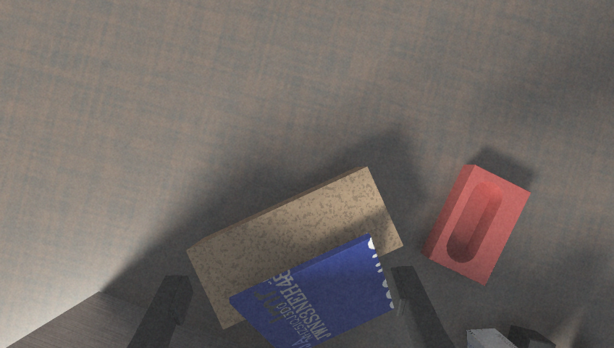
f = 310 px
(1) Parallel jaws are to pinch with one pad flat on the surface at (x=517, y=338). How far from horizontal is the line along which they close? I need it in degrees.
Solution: around 0 deg
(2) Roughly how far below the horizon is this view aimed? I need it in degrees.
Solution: around 89 deg
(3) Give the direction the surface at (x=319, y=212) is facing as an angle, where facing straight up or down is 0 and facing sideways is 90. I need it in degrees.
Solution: around 0 deg
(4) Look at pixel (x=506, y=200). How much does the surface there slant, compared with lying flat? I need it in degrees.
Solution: around 1 deg
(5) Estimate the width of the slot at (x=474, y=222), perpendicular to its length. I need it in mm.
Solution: around 20 millimetres
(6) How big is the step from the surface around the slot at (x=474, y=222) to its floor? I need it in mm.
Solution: around 13 millimetres
